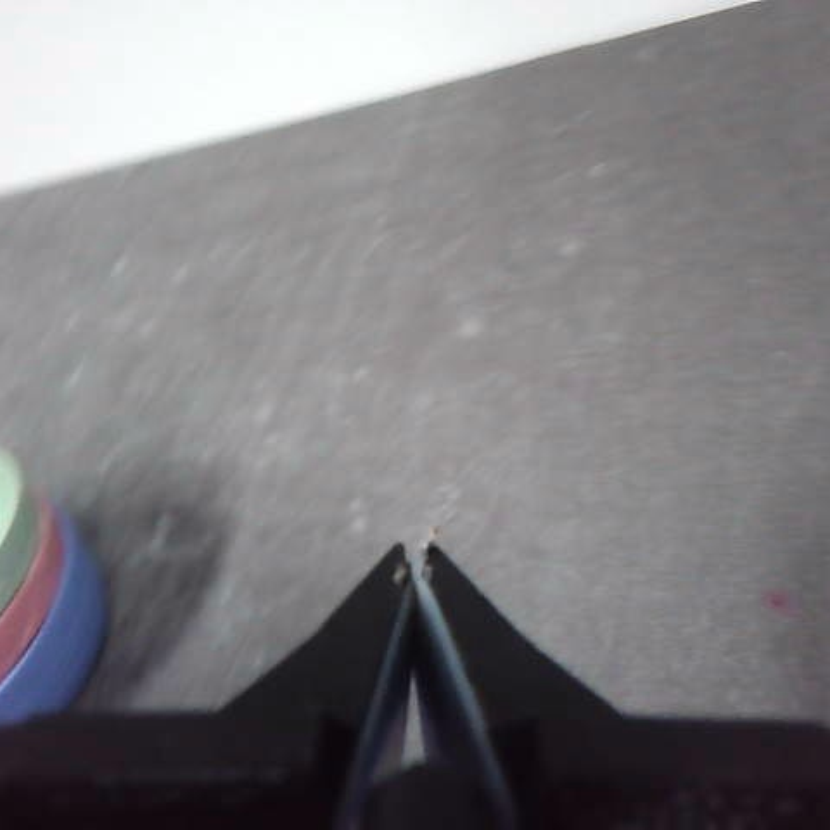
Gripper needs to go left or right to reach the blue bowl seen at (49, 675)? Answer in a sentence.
The blue bowl seen at (49, 675) is positioned to the gripper's left.

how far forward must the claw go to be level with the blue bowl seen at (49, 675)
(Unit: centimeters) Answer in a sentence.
Depth-wise, along the approach, the blue bowl seen at (49, 675) lies in front of the fingers by 17.0 cm.

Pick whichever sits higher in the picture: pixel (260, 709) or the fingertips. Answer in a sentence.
In the picture, the fingertips appear higher than pixel (260, 709).

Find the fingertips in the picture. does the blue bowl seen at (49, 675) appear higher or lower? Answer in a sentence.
In the picture, the blue bowl seen at (49, 675) appears lower than the fingertips.

